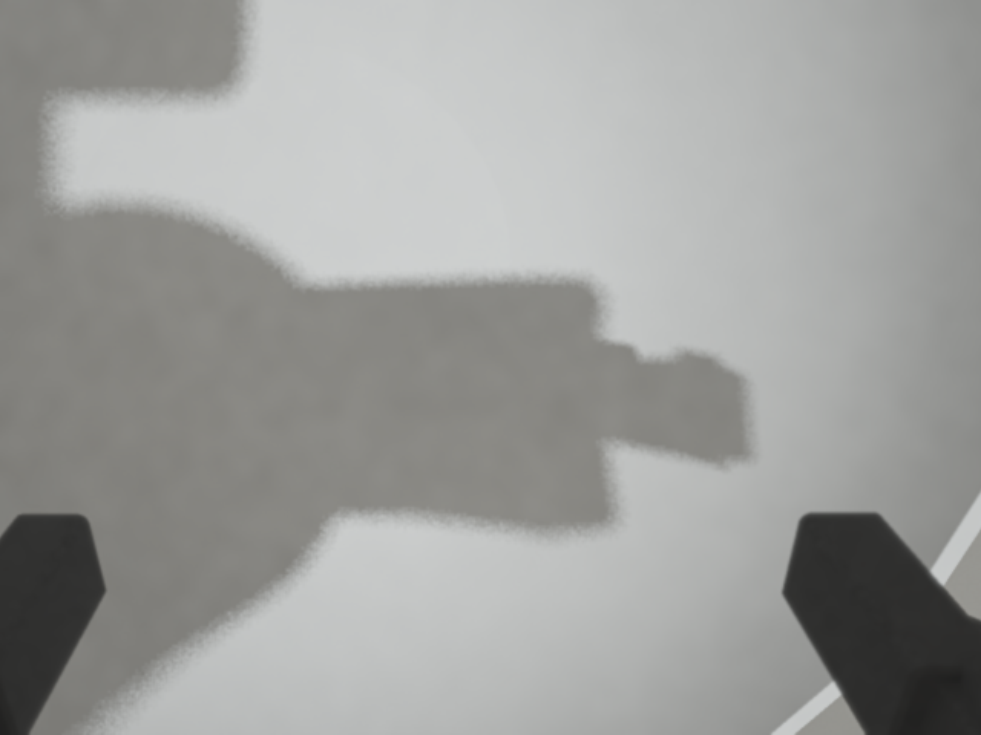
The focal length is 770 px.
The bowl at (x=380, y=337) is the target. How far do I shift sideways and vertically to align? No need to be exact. left 10 mm, then up 3 mm
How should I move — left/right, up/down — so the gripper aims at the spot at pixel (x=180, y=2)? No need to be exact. left 40 mm, then up 60 mm
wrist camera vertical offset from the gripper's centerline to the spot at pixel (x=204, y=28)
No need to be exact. up 56 mm
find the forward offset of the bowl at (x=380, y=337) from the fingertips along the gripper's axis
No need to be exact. 58 mm
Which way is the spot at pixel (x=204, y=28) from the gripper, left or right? left
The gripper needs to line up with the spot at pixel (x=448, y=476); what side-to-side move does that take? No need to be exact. right 4 mm
